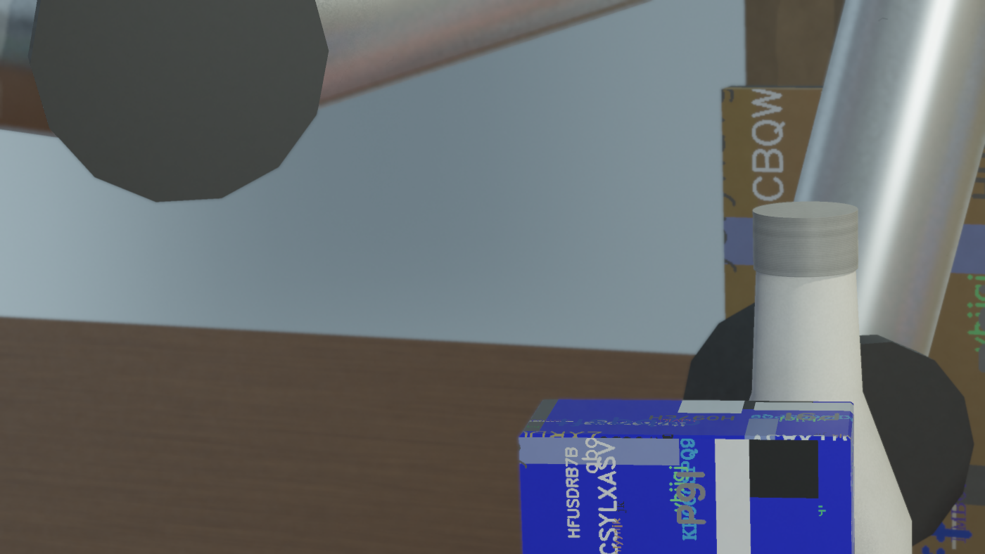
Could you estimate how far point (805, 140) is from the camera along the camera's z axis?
4.070ft

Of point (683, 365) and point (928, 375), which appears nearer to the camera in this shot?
point (928, 375)

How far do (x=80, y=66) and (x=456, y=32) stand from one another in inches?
4.93

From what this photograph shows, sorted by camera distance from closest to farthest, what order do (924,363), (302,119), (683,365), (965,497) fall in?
(302,119) → (924,363) → (965,497) → (683,365)

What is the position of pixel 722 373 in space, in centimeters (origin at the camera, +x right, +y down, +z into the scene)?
(8.7, 3.7, 85.2)

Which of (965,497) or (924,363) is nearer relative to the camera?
(924,363)

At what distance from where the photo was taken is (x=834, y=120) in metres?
0.82

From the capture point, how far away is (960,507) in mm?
1244

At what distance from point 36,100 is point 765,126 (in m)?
0.66

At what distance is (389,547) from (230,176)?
3501mm

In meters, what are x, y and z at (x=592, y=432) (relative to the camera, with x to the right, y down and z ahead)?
(0.026, 0.041, 0.594)

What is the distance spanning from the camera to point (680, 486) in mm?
590

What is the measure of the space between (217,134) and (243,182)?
0.051 feet

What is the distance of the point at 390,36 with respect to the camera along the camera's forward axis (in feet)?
2.22

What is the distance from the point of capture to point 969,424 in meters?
0.82

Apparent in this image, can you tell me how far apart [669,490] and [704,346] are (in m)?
0.29

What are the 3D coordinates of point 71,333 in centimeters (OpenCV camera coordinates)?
(-113.8, 15.3, 609.8)

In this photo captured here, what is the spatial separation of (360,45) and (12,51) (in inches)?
4.01

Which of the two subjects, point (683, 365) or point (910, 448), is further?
point (683, 365)

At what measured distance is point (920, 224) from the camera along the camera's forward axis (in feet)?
2.67

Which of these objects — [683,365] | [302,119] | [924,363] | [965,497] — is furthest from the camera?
[683,365]

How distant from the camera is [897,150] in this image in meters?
0.81

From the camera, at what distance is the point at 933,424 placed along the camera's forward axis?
814 mm
